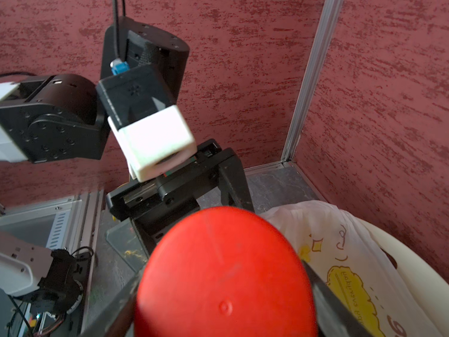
Prompt: How far should I advance the hand so its fingertips are level with the white printed bag seen at (341, 249)? Give it in centimetres. Number only.
Response: 15.3

Prompt: Do I correct left or right to get aligned with the white printed bag seen at (341, 249)?
Response: right

